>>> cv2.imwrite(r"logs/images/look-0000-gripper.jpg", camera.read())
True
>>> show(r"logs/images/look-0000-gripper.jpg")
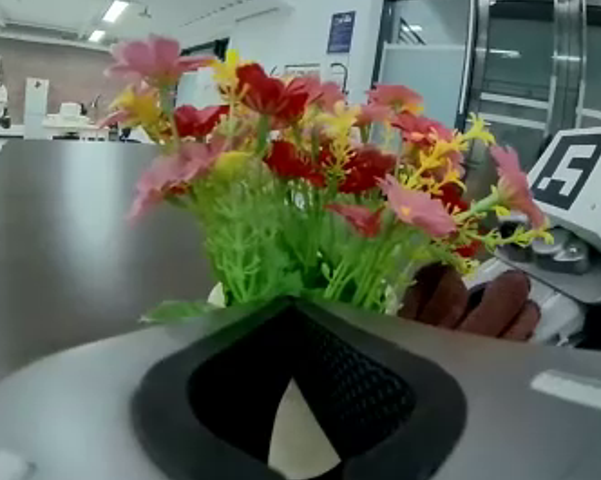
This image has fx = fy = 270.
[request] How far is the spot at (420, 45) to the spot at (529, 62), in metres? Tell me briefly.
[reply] Straight line: 1.07m.
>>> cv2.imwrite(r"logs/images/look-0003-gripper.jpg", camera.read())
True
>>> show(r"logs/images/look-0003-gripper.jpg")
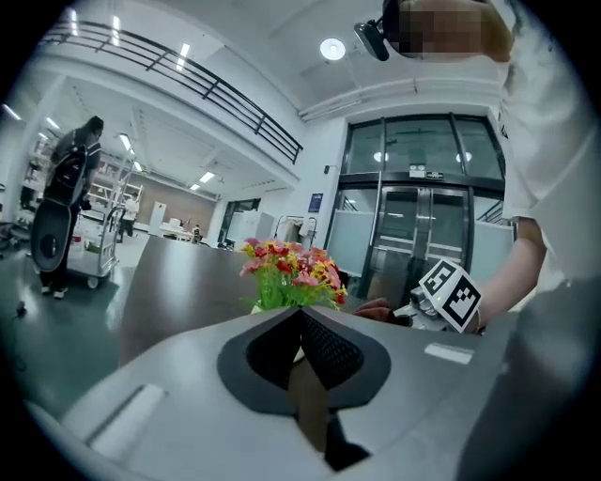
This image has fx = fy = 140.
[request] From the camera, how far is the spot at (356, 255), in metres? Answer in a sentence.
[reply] The camera is 2.71m from the spot at (356, 255).
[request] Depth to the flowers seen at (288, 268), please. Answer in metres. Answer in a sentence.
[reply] That's 0.22m.
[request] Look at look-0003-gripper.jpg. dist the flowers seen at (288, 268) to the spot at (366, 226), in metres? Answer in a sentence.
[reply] It comes to 2.85m.
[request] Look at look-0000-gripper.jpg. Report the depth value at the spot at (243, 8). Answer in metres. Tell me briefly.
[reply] Looks like 2.99m.
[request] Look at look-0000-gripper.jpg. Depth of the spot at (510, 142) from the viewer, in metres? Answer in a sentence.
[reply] I'd say 1.94m.
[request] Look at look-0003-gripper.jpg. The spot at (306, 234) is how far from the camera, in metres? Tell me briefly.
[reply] About 2.87m from the camera.
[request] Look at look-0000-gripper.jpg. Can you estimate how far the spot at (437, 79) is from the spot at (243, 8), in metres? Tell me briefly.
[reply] Just about 2.98m.
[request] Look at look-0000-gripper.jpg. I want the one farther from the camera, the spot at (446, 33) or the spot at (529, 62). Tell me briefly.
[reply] Probably the spot at (446, 33).
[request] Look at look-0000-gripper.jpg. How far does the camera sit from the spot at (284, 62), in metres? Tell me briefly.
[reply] About 2.88m.
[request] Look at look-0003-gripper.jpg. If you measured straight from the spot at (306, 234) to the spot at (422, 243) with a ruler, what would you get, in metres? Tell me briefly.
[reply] 2.17m
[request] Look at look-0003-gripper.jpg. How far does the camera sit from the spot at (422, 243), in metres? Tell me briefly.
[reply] Somewhere near 1.97m.
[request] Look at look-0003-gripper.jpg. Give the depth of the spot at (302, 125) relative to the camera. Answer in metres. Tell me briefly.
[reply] 3.84m or so.
